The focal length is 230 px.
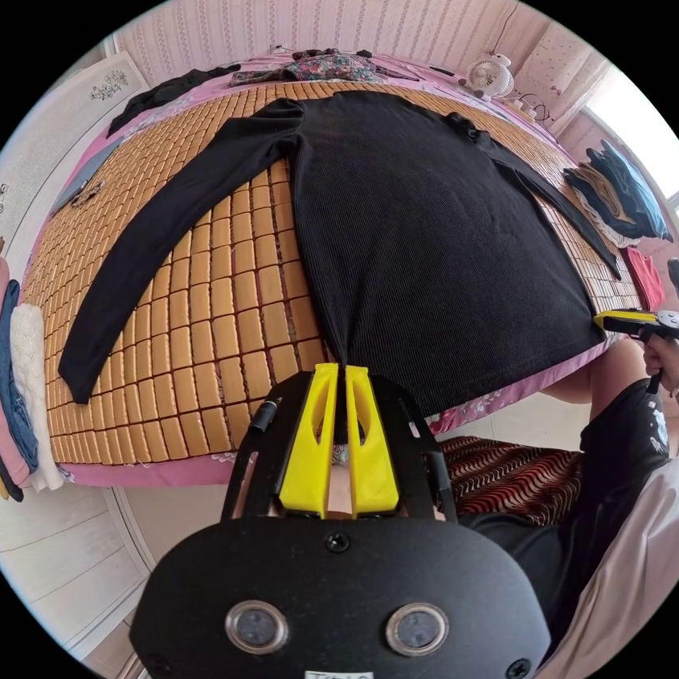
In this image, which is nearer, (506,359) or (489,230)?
(506,359)

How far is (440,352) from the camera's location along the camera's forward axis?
20.5 cm

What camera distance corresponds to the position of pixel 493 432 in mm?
774

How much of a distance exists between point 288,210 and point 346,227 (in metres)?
0.074

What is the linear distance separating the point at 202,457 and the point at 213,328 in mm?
128

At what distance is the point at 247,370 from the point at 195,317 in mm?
82

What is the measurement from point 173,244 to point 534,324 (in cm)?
46.0

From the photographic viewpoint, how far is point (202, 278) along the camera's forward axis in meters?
0.217

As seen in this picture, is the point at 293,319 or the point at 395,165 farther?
the point at 395,165

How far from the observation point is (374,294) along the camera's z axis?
0.215 meters

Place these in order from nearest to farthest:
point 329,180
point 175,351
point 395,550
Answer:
point 395,550, point 175,351, point 329,180

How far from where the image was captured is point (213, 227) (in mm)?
233

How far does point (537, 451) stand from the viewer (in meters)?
0.353

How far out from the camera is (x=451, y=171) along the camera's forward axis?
0.292m

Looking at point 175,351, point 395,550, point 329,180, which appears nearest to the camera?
point 395,550

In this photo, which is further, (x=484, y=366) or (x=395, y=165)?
(x=395, y=165)

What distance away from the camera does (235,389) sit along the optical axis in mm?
191

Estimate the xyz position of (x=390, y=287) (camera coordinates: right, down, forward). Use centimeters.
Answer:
(4.9, -5.2, 21.8)

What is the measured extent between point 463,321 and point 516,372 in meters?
0.091

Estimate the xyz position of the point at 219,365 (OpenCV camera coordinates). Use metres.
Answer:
(-0.113, 0.022, 0.196)

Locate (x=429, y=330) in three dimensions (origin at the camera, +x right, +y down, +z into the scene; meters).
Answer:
(0.087, -0.010, 0.209)

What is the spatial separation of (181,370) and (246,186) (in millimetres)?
243

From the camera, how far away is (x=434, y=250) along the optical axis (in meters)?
0.237
